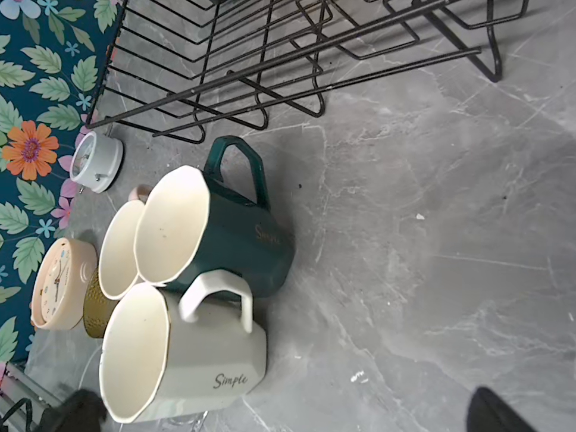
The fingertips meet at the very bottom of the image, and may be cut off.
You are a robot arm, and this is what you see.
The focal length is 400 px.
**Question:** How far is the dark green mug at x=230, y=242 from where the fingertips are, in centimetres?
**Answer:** About 18.8 centimetres.

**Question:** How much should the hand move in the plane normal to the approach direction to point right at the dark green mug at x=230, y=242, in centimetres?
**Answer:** Left: 3.0 centimetres, down: 7.5 centimetres.

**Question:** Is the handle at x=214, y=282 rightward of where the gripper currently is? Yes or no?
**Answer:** No.

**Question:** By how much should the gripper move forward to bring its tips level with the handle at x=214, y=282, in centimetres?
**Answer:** About 14.5 centimetres.

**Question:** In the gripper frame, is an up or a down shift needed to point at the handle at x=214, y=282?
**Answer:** Down.

